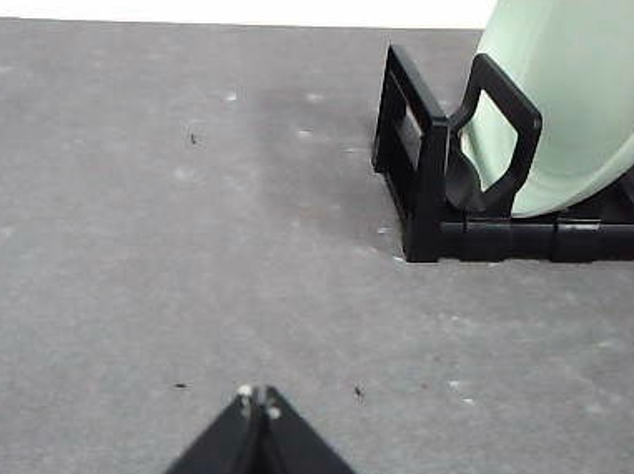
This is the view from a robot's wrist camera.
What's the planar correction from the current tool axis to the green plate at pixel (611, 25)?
18.8cm right; 4.7cm up.
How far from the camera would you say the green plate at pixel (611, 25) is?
40.6cm.
